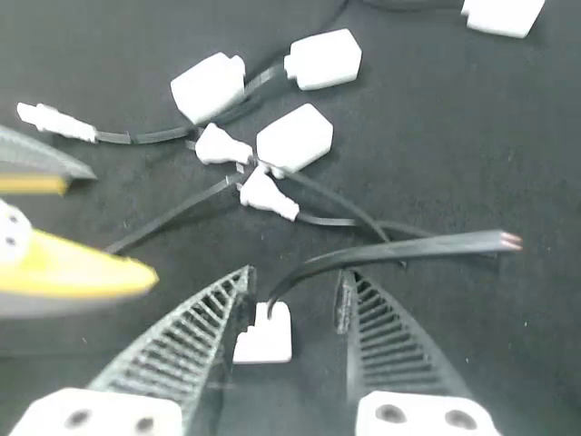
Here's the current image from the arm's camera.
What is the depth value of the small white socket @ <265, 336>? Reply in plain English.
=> Approximately 23.1 cm.
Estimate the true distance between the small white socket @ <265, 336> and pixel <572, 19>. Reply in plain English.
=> Roughly 35.1 cm.
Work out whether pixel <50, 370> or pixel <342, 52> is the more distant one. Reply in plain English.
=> I'd go with pixel <342, 52>.
